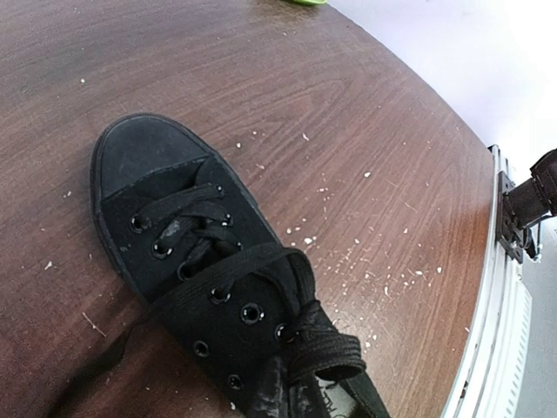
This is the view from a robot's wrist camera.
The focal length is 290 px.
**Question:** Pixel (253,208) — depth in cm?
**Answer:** 16.3 cm from the camera.

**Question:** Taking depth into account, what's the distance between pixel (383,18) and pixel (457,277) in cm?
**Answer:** I get 51.7 cm.

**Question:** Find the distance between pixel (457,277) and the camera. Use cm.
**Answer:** It's 26.2 cm away.

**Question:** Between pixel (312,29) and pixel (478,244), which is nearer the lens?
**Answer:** Pixel (478,244) is the nearer one.

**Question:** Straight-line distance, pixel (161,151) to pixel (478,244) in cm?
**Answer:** Estimated: 35.1 cm.

